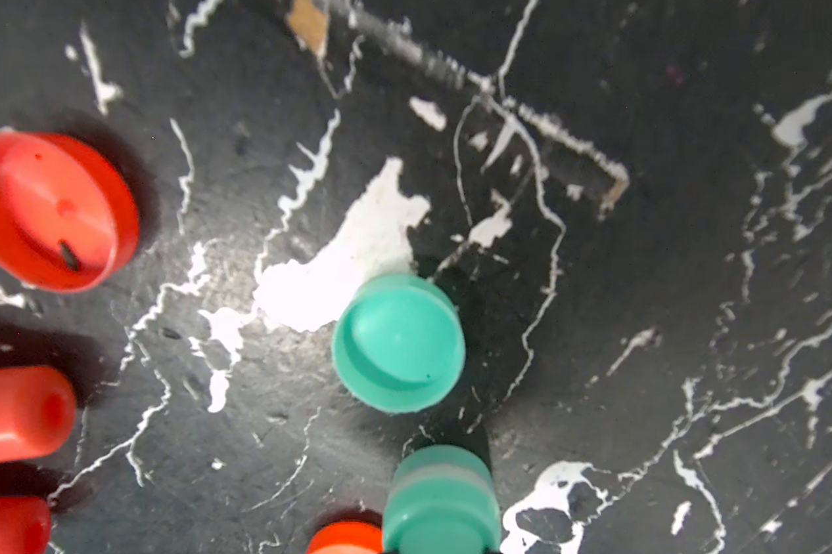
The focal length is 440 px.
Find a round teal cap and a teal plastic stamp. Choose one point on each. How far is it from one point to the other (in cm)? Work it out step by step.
Round teal cap: pixel (398, 342), depth ≈ 9.2 cm
Teal plastic stamp: pixel (441, 503), depth ≈ 9.0 cm
Difference in the image plane ≈ 3.2 cm
Depth difference = 9.2 - 9.0 = 0.2 cm
Distance = √(difference in the image plane² + depth difference²) = √(3.2² + 0.2²) = 3.2 cm
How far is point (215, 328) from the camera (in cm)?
9.4
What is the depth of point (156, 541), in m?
0.120
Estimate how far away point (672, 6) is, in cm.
7.1
